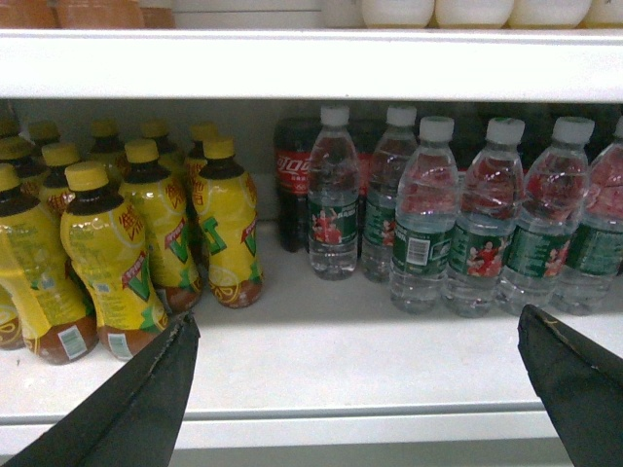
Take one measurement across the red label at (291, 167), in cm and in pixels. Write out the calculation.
True span ≈ 5.1 cm
Endpoints: (290, 190), (293, 152)
Apparent span = sqrt((293 - 290)^2 + (190 - 152)^2) = 38 px
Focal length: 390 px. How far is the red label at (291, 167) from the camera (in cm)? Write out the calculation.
Distance from the camera = focal length * true span / apparent span = 390 * 5.1 / 38 = 52.3 cm
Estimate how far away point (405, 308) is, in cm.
46.0
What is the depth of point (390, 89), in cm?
20.0
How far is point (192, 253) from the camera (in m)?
0.457
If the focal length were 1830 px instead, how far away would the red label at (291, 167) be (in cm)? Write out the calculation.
Distance from the camera = focal length * true span / apparent span = 1830 * 5.1 / 38 = 245.6 cm
